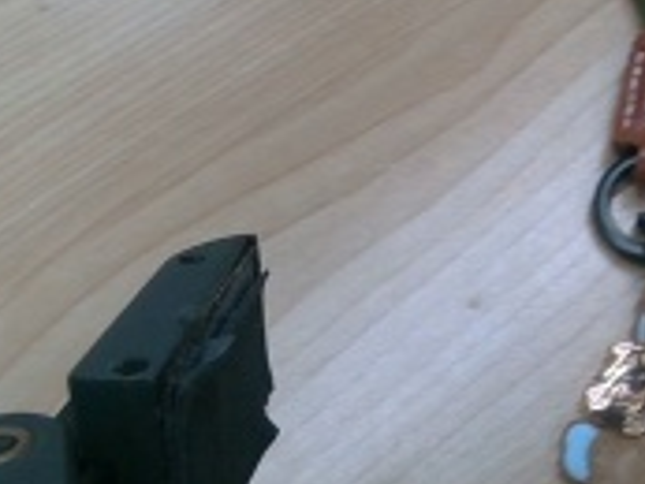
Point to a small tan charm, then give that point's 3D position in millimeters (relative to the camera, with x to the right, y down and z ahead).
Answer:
(635,430), at (64, 38, 155)

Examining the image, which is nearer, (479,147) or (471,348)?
(471,348)

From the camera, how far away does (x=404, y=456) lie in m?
0.164

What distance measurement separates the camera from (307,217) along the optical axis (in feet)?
0.631

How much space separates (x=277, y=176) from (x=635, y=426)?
0.100m

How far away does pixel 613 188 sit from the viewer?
7.15 inches

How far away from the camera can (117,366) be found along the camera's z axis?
0.258 ft

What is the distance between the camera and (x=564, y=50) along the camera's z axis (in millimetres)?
205

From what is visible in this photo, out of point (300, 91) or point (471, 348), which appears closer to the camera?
point (471, 348)

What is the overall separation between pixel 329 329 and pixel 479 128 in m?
0.062

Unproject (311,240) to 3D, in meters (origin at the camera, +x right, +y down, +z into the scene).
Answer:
(-0.002, 0.000, 0.190)

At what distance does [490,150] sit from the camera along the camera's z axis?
7.66 inches

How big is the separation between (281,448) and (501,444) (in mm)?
46

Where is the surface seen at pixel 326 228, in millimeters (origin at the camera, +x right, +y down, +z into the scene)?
(2, -3, 190)

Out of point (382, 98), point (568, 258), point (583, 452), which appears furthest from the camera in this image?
point (382, 98)

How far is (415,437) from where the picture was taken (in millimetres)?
166

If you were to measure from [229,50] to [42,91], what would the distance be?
48mm

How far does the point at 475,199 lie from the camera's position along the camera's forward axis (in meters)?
0.189
